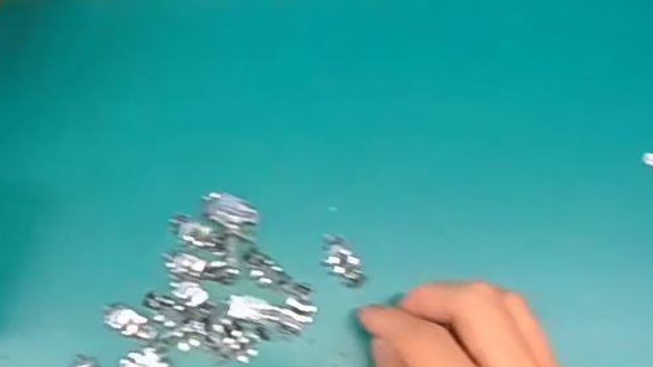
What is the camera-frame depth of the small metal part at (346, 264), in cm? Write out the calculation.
Edges: (323, 238), (361, 285)
Real size parallel to the image plane ≈ 2.8 cm
Size in pixels = sqrt((361 - 323)^2 + (285 - 238)^2) = 60 px
Focal length ≈ 760 px
Depth = focal length * real size / size in pixels = 760 * 2.8 / 60 = 35.5 cm
